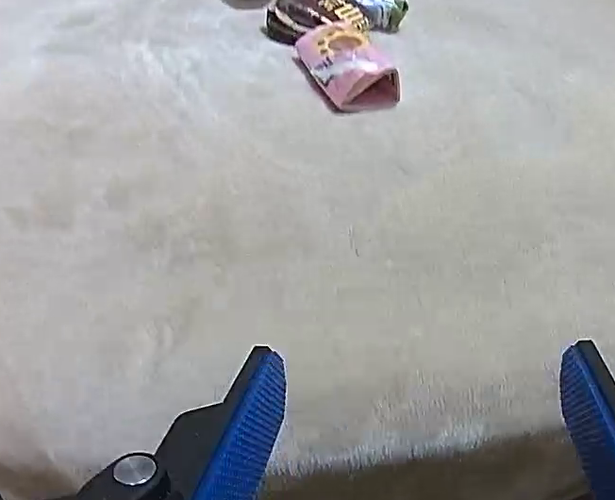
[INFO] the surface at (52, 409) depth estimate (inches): 7.5
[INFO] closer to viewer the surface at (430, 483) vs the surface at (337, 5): surface at (430, 483)
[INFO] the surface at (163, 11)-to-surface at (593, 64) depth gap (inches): 5.3
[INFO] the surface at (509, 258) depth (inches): 10.8
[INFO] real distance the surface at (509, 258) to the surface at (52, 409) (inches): 8.5
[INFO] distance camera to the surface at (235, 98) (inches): 11.3
